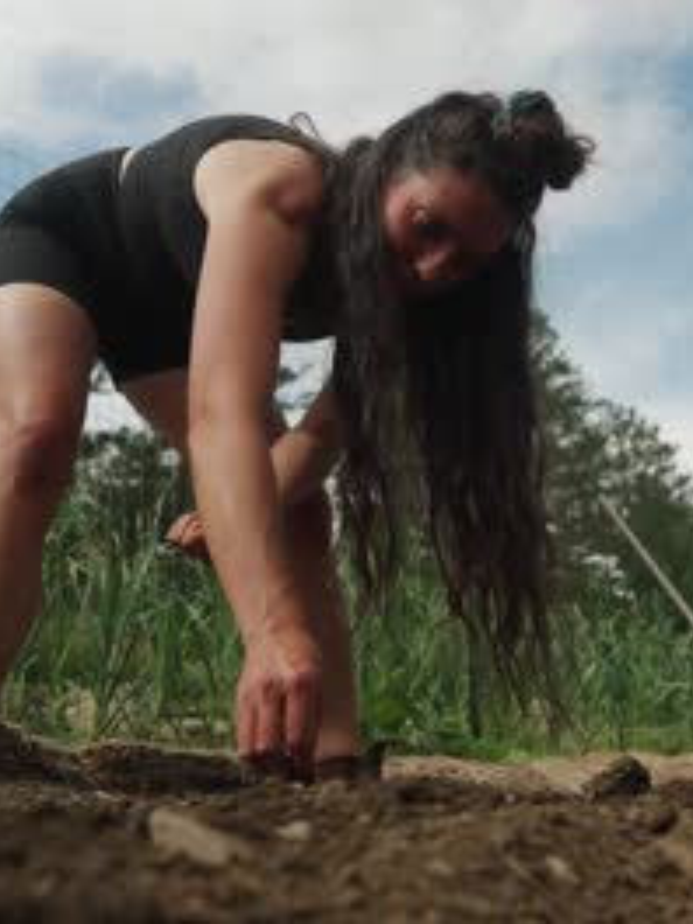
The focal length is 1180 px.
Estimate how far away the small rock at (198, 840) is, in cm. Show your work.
Edge pixels: (145, 821), (250, 855)
Physical size ≈ 7.2 cm
Size in pixels = sqrt((250 - 145)^2 + (855 - 821)^2) = 110 px
Depth = focal length * physical size / size in pixels = 1180 * 7.2 / 110 = 77.2 cm
